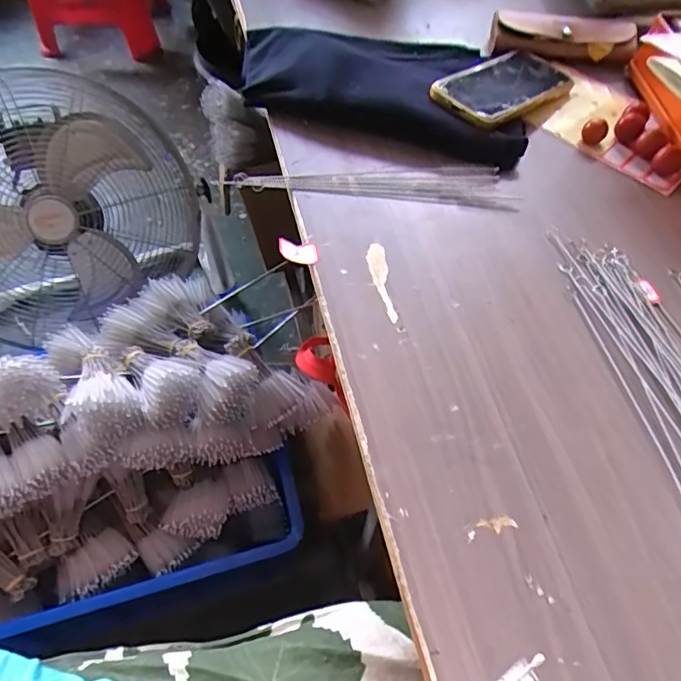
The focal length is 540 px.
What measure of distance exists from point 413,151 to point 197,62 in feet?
2.547

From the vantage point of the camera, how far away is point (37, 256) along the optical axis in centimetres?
103.5

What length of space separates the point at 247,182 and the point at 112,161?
631 millimetres

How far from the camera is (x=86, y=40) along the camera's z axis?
5.479 feet

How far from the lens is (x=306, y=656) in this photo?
0.372 meters

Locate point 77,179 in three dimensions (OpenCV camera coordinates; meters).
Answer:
(-0.467, -0.286, 0.952)

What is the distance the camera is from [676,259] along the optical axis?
17.88 inches

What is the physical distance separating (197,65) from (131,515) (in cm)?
86.7

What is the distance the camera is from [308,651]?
0.374m

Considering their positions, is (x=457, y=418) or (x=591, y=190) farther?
(x=591, y=190)

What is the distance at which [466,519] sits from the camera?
0.343 meters

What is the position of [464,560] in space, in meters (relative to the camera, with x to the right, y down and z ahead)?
(0.076, 0.135, 0.330)

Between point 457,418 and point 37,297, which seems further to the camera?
point 37,297

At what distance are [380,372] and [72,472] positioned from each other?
1.634 ft

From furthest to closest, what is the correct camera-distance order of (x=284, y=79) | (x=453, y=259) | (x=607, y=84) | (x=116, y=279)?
(x=116, y=279) > (x=607, y=84) > (x=284, y=79) > (x=453, y=259)

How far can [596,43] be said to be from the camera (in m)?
0.571

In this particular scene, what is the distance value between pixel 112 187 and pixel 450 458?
35.68 inches

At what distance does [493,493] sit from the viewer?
352 mm

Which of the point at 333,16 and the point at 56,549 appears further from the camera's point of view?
the point at 56,549

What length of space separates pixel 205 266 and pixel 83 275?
31.9 cm

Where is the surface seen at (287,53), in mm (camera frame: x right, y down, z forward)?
(-55, -297, 555)

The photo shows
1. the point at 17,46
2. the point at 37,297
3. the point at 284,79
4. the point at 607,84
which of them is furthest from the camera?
the point at 17,46

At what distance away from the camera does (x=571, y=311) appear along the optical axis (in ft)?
1.411
